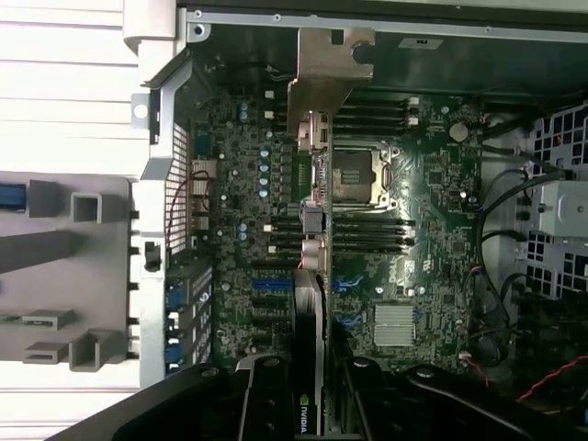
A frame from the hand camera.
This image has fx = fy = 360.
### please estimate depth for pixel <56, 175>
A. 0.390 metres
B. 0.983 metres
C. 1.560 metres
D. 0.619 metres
A. 0.390 metres

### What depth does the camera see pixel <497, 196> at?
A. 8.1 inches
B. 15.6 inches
B. 15.6 inches

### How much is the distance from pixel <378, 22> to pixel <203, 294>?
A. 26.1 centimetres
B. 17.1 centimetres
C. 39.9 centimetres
A. 26.1 centimetres

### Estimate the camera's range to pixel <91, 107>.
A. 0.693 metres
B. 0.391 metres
B. 0.391 metres

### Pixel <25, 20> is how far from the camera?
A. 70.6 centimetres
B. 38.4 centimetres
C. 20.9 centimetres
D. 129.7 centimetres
B. 38.4 centimetres

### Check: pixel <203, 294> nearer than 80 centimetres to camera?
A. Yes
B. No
A. Yes

